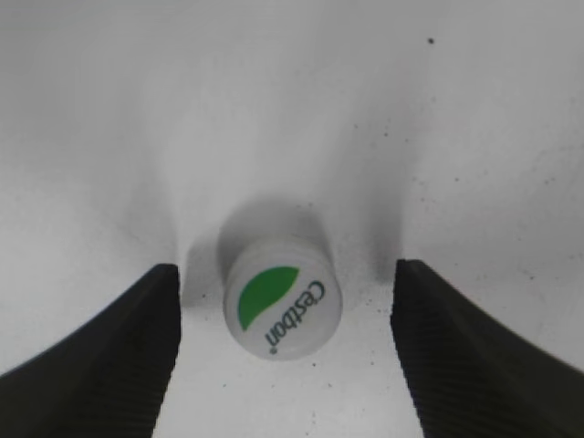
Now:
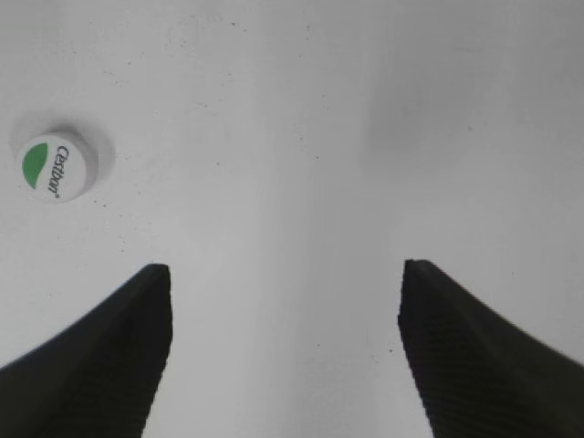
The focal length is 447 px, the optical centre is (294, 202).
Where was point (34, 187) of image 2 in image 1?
[245, 329]
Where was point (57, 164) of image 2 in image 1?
[297, 306]
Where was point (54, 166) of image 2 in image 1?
[292, 307]
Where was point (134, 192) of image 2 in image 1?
[368, 362]
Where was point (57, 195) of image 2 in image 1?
[273, 350]
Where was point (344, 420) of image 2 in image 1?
out of view
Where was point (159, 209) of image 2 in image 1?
[390, 397]
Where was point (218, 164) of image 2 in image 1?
hidden
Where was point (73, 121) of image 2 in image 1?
[334, 235]
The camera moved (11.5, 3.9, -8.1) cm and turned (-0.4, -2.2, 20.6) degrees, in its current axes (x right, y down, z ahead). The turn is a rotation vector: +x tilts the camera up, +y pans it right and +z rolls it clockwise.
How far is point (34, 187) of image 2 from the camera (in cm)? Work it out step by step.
In image 1: (245, 329)
Lens distortion: small
With the camera's turn undone = (245, 329) rotated by (0.4, 2.2, -20.6) degrees = (309, 332)
Shift in x = 309 - 34 = 275 px
Pixels from centre = 309 - 294 = 15 px
Depth = (focal length × move right - pixels from centre × move ahead) / shift = (447 × 11.5 - 15 × (-8.1)) / 275 = (5140.5 - (-121.5)) / 275 = 5262 / 275 = 19.1 cm
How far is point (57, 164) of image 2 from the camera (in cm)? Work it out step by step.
In image 1: (297, 306)
Lens distortion: small
With the camera's turn undone = (297, 306) rotated by (0.4, 2.2, -20.6) degrees = (350, 292)
Shift in x = 350 - 57 = 293 px
Pixels from centre = 350 - 294 = 56 px
Depth = (focal length × move right - pixels from centre × move ahead) / shift = (447 × 11.5 - 56 × (-8.1)) / 293 = (5140.5 - (-453.6)) / 293 = 5594.1 / 293 = 19.1 cm
